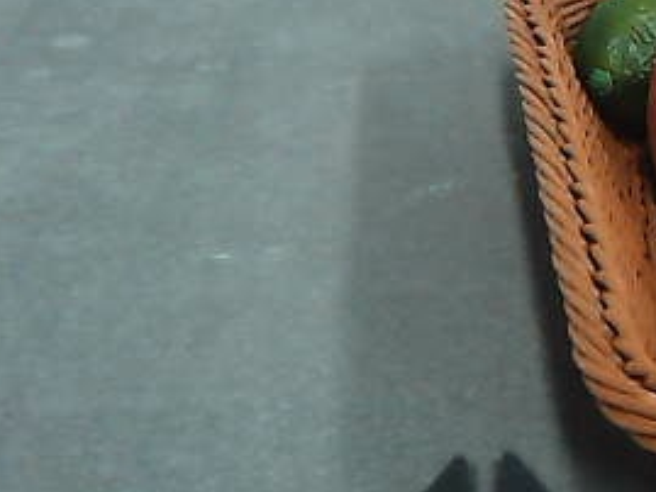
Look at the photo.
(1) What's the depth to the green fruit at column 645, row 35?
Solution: 36.9 cm.
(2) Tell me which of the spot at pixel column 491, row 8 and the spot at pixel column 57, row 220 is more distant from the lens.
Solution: The spot at pixel column 491, row 8.
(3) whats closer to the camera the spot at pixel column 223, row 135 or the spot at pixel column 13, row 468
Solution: The spot at pixel column 13, row 468.
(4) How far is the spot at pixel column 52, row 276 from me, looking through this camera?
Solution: 37.5 cm.
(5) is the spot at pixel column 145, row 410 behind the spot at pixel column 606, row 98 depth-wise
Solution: No.
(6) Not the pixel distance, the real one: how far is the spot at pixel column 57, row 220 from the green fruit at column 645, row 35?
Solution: 21.4 cm.
